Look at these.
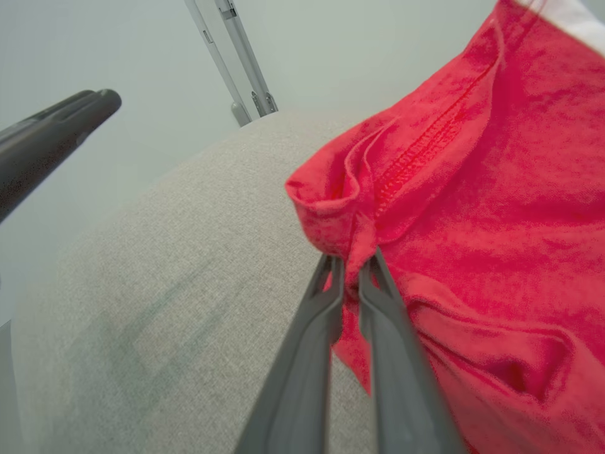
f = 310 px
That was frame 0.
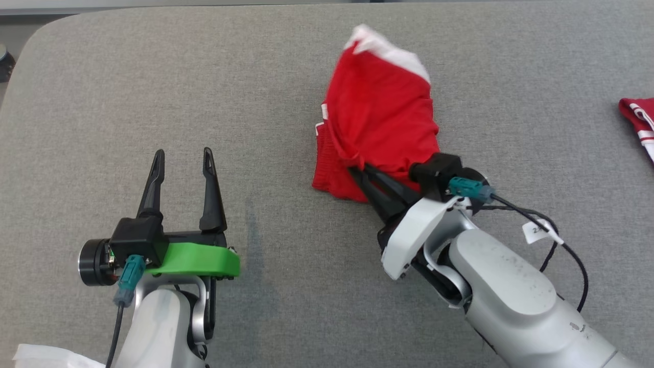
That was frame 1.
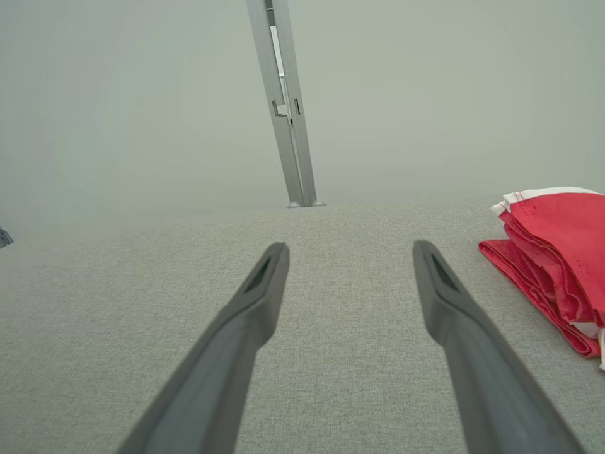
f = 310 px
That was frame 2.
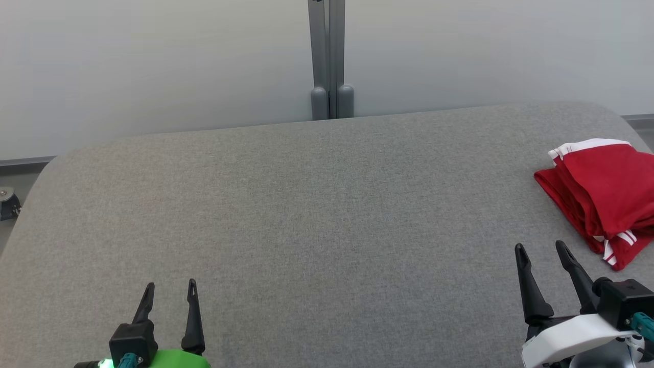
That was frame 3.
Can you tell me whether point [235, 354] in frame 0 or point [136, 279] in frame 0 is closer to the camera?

Point [235, 354] in frame 0

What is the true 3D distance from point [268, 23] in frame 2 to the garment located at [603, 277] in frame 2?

71.4 cm

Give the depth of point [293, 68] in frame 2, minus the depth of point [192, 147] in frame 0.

-38.5 cm

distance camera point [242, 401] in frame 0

18.0 cm

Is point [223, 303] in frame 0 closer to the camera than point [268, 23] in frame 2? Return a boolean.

True

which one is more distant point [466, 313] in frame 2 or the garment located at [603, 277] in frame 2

The garment located at [603, 277] in frame 2

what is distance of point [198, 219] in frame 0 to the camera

33.9 cm

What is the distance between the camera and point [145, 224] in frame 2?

57.5 cm

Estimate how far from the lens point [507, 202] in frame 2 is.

30.5 cm

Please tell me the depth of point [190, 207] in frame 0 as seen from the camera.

36.5 cm

